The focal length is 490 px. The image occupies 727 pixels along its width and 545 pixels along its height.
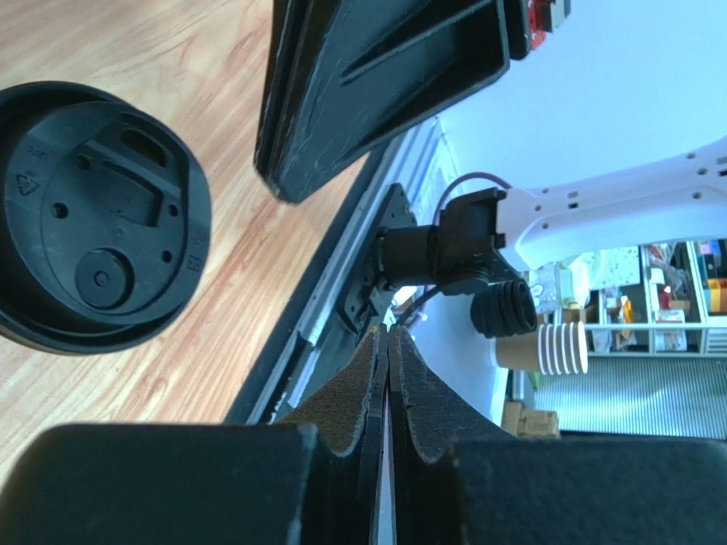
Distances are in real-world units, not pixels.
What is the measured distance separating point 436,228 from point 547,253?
0.395 ft

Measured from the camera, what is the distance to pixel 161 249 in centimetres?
17.6

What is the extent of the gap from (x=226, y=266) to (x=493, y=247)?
0.225 meters

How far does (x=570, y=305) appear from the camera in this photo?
0.811 m

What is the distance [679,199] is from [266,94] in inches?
12.83

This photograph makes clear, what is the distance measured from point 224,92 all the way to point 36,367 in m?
0.217

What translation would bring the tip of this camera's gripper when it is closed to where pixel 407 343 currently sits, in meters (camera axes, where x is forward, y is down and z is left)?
(-0.024, -0.002, -0.004)

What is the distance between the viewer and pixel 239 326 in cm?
35.0

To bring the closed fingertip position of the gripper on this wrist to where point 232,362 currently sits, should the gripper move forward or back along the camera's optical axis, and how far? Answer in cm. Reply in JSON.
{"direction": "forward", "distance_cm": 19.4}

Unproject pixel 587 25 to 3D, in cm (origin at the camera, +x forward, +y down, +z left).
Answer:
(59.4, -30.7, -27.8)

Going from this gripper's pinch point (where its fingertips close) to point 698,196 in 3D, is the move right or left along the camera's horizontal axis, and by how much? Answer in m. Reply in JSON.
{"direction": "right", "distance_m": 0.231}

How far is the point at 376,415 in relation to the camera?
83mm

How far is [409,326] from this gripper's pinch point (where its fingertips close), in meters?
0.431

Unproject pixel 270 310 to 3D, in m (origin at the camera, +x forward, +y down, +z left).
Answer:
(0.381, 0.029, 0.070)

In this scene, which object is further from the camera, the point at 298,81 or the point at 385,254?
the point at 385,254

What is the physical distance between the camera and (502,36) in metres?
0.145

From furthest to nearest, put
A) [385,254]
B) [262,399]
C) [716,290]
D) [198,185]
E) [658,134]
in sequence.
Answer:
1. [716,290]
2. [658,134]
3. [385,254]
4. [262,399]
5. [198,185]

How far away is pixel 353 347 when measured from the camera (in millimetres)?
479

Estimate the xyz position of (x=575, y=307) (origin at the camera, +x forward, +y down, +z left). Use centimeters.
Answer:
(82.6, 6.1, -36.6)

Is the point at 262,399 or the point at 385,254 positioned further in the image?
the point at 385,254

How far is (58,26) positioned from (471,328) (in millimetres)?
673

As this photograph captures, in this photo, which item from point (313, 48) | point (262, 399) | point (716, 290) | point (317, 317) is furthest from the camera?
point (716, 290)

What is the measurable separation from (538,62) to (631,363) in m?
4.009

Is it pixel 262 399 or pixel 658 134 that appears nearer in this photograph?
pixel 262 399

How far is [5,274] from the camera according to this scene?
138 mm

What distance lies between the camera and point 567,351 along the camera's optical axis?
2.699ft

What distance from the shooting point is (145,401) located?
11.11 inches
